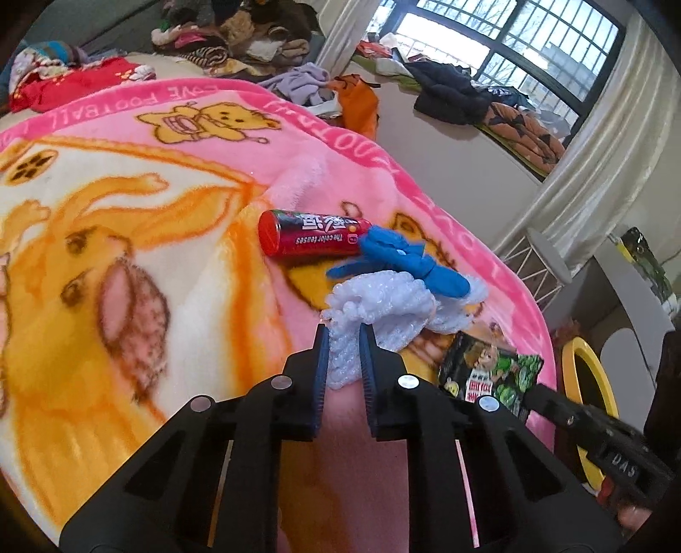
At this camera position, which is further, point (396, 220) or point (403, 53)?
point (403, 53)

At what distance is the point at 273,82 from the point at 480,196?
1286mm

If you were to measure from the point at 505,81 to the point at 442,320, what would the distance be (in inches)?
90.96

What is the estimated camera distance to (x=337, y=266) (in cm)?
19.1

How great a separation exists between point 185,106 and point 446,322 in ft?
1.613

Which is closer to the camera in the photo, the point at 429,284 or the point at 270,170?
the point at 429,284

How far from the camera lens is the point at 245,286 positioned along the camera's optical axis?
0.454 ft

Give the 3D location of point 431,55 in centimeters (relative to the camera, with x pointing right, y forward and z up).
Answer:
(77.5, 156.5, 183.2)

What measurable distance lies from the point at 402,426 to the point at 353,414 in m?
0.068

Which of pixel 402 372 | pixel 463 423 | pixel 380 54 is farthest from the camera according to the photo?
pixel 380 54

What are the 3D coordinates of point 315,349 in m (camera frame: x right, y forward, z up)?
(-0.010, 0.097, -0.030)

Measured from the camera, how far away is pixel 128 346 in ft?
0.314

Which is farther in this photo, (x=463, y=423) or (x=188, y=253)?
(x=188, y=253)

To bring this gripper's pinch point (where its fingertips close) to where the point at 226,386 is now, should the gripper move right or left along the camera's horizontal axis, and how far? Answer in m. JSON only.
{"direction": "left", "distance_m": 0.053}

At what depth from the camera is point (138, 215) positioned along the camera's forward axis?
14.9cm

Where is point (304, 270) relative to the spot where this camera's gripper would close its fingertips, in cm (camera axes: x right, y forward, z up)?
(-2.5, 5.1, 3.5)

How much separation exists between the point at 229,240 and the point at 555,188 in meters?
1.377

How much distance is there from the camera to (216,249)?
5.85 inches

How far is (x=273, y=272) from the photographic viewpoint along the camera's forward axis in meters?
0.165

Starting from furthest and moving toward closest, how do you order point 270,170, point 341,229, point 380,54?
point 380,54
point 270,170
point 341,229

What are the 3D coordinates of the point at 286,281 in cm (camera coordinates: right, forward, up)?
(-3.5, 16.7, -0.7)

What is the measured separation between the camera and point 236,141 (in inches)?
11.24

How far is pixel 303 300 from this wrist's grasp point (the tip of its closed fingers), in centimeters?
4.3

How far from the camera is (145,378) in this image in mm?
91

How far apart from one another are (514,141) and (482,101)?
0.909 feet

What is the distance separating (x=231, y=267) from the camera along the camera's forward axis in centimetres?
14.1

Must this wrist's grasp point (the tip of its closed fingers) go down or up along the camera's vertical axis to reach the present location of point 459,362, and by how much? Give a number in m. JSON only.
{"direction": "down", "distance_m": 0.023}
